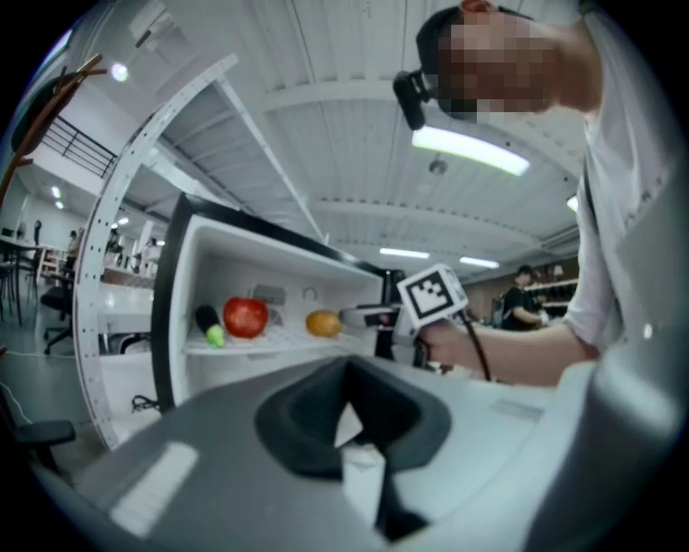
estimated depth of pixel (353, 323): 0.26 m
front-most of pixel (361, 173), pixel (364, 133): Pixel (364, 133)
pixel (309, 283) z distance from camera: 0.48 m
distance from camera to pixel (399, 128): 1.26 m
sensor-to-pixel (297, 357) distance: 0.45 m
